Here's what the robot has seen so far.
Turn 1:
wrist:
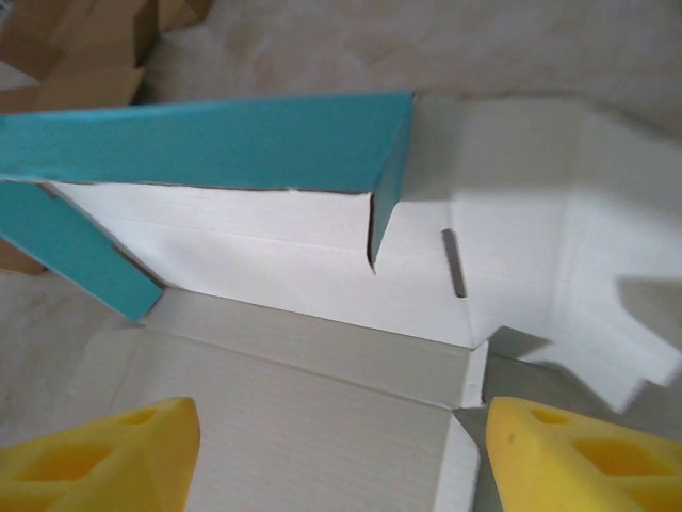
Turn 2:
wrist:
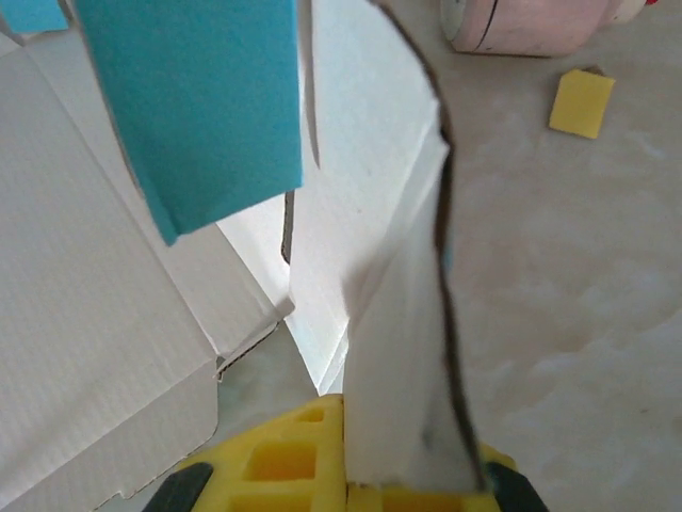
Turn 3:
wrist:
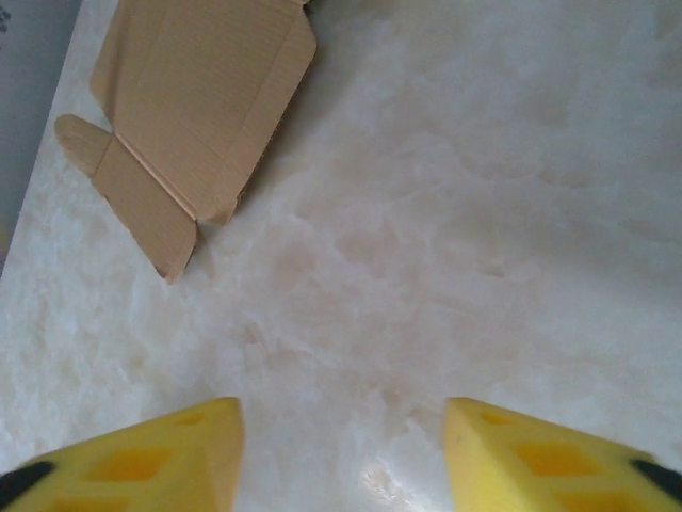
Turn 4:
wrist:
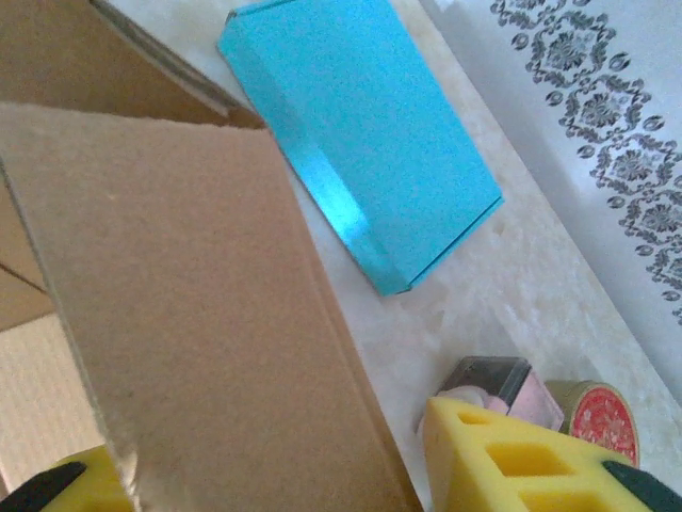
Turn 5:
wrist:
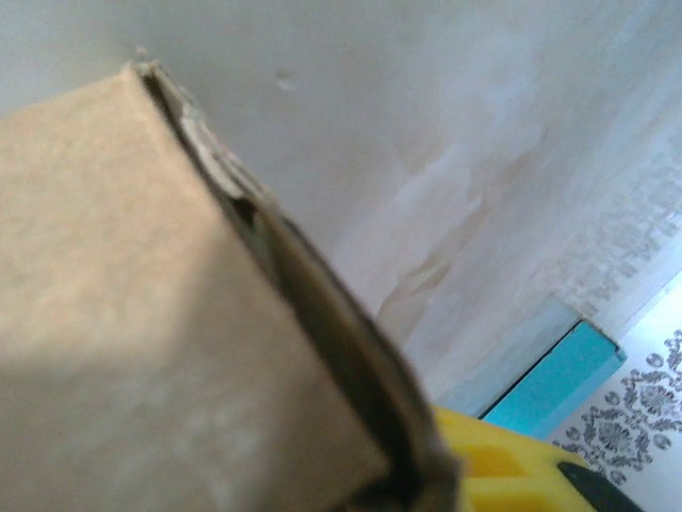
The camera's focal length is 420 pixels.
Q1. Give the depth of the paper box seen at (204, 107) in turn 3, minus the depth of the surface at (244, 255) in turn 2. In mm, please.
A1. 119 millimeters

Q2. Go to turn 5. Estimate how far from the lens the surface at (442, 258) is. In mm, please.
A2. About 117 millimeters

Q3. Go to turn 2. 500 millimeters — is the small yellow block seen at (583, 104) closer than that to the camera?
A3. Yep

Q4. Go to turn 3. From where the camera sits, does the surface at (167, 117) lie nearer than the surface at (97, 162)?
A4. Yep

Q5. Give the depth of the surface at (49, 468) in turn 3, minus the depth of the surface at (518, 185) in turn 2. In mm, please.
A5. -127 millimeters

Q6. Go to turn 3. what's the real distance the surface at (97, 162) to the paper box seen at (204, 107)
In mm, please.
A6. About 139 millimeters

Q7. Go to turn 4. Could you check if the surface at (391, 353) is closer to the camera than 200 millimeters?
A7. Nope

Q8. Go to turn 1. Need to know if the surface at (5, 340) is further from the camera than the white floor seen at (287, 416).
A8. Yep

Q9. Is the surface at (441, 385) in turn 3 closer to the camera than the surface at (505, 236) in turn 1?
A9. Nope

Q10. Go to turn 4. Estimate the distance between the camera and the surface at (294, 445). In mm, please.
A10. About 61 millimeters

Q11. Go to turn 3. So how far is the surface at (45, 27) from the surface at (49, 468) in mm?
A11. About 564 millimeters

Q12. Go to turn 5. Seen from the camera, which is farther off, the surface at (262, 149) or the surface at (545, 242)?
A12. The surface at (545, 242)

